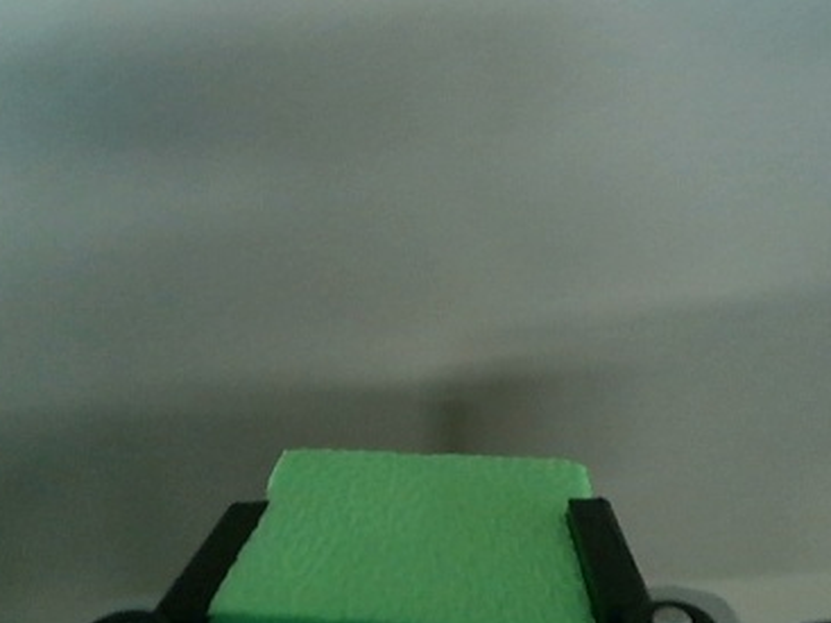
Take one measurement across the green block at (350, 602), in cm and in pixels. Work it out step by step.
Actual size ≈ 5.2 cm
Edges: (213, 602), (587, 602)
Size in the image = 587 - 213 = 374 px
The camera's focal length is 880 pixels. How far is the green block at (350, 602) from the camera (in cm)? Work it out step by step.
Distance from the camera = focal length · actual size / size in the image = 880 · 5.2 / 374 = 12.2 cm
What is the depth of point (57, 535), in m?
0.230
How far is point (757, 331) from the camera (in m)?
0.213
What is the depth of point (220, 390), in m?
0.219
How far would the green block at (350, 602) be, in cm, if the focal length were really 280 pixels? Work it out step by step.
Distance from the camera = focal length · actual size / size in the image = 280 · 5.2 / 374 = 3.9 cm
